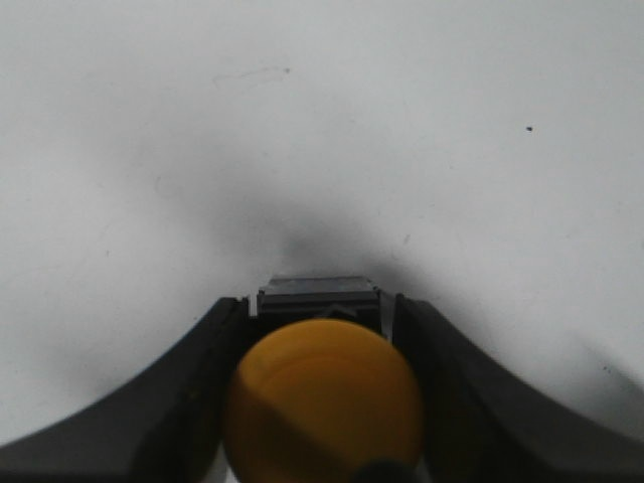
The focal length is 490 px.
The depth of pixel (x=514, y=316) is 16.8 cm.
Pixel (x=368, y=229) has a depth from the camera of 16.5 cm.
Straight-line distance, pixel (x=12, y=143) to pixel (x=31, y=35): 3.5 cm.
